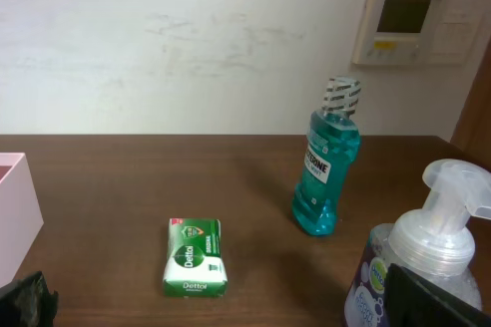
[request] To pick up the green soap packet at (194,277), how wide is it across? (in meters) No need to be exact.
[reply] For the green soap packet at (194,277), the width is 0.05 m.
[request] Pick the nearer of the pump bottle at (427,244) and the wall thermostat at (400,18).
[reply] Weighing the pump bottle at (427,244) against the wall thermostat at (400,18) for camera distance, the nearer is the pump bottle.
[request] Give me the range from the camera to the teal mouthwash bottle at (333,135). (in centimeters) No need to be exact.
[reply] The distance from the camera to the teal mouthwash bottle at (333,135) is 33 cm.
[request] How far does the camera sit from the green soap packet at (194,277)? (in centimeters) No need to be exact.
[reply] In camera coordinates, the green soap packet at (194,277) has a depth of 29 cm.
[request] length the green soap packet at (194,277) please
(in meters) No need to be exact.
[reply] The physical length of the green soap packet at (194,277) comes to roughly 0.08 m.
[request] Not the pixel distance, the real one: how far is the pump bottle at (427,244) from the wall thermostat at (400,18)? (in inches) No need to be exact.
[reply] Measured point to point, the pump bottle at (427,244) and the wall thermostat at (400,18) are 20 in apart.
